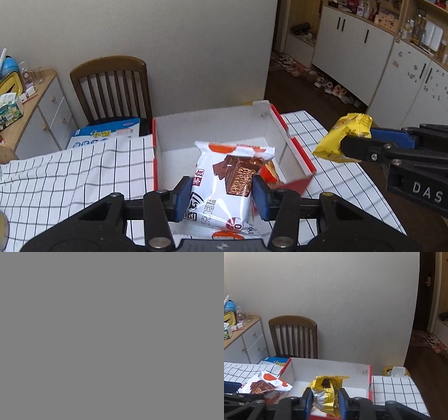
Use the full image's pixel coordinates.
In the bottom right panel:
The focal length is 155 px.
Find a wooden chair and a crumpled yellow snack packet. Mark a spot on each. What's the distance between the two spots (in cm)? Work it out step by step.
Wooden chair: pixel (293, 336), depth ≈ 126.5 cm
Crumpled yellow snack packet: pixel (327, 392), depth ≈ 14.4 cm
Gap in the image plane ≈ 32.9 cm
Depth gap = 126.5 − 14.4 = 112.1 cm
Total distance = √(gap in the image plane² + depth gap²) = √(32.9² + 112.1²) = 116.8 cm
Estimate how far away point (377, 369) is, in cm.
138.7
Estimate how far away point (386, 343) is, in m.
1.237
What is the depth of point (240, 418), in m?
0.068
